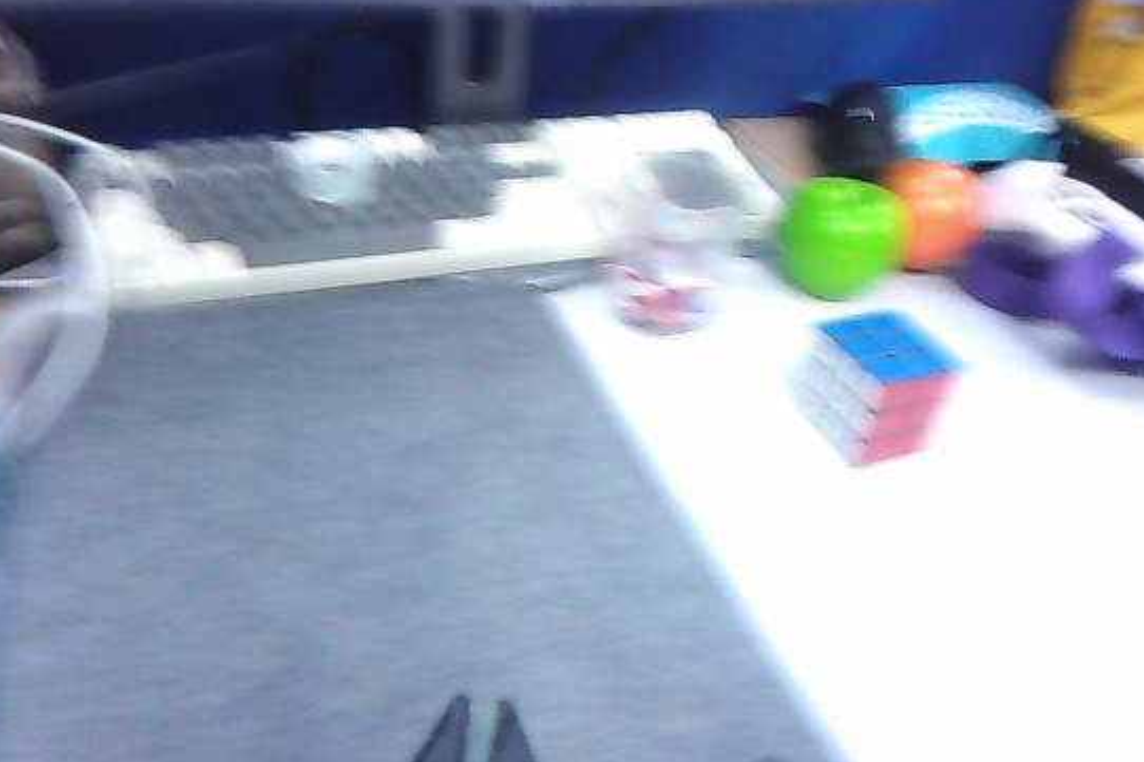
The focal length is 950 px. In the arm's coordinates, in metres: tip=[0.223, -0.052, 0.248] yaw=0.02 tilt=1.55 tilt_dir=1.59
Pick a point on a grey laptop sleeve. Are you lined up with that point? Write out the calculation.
Grey laptop sleeve: at (307, 541)
Going straight down, the gripper lands: below the image
Offset right in the image ≈ -0.089 m
Offset up in the image ≈ 0.231 m
Image right, in the arm's axes = (cos(yaw), sin(yaw)) = (cos(0.02), sin(0.02)) = (1.000, 0.020)
Image up, in the arm's axes = (-sin(yaw), cos(yaw)) = (-0.020, 1.000)
Move = offset right * image right + offset up * image up = -0.089 * (1.000, 0.020) + 0.231 * (-0.020, 1.000) = (-0.094, 0.229) m
Target = tip + move = (0.223, -0.052) + (-0.094, 0.229) = (0.129, 0.177) m
Length of the move = sqrt((-0.094)^2 + 0.229^2) = 0.248 m
Lined up (within 0.02 m)? 0.248 >= 0.02, so no
